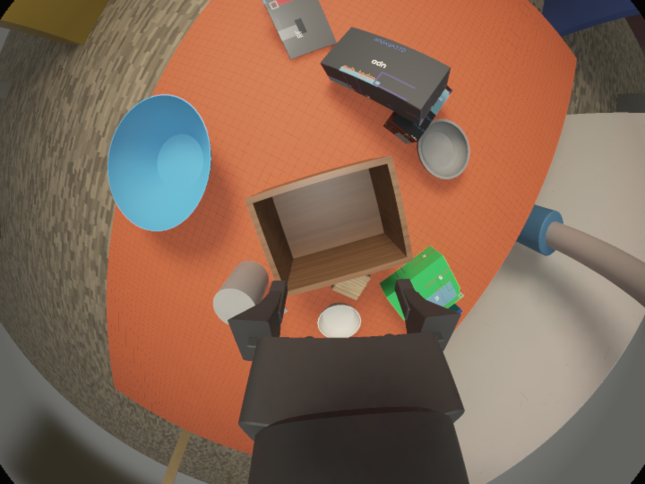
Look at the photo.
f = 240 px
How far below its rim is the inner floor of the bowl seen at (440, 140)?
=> 2 cm
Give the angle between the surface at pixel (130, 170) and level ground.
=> 58°
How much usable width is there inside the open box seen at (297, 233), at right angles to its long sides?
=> 9 cm
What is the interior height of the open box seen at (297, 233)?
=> 9 cm
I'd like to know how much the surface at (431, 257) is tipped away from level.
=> 89°
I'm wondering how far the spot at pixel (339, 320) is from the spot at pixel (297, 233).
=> 15 cm
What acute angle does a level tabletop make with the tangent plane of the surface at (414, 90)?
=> 25°
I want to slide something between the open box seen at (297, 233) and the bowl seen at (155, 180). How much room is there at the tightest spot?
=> 5 cm
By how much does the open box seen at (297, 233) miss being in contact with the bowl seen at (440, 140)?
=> 6 cm
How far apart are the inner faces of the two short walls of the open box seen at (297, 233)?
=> 13 cm
